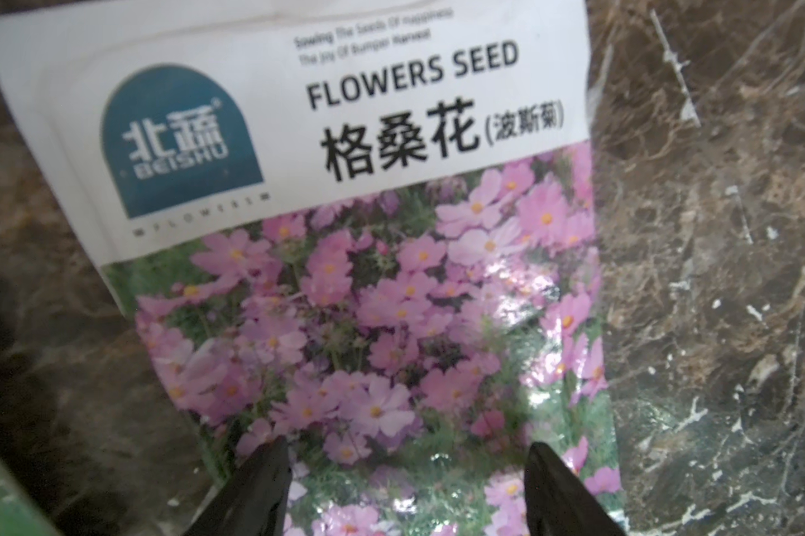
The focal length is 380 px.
Operator: Under 6 centimeters from my fingertips to the pink flower packet at x=363, y=265? True or false?
Robot: true
